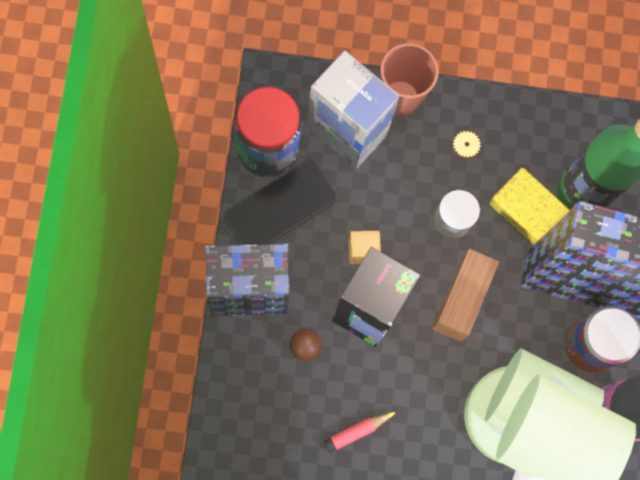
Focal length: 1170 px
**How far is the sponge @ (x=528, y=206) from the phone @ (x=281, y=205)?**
34cm

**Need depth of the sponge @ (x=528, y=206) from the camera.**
160cm

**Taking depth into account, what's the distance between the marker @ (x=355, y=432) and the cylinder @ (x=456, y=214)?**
32cm

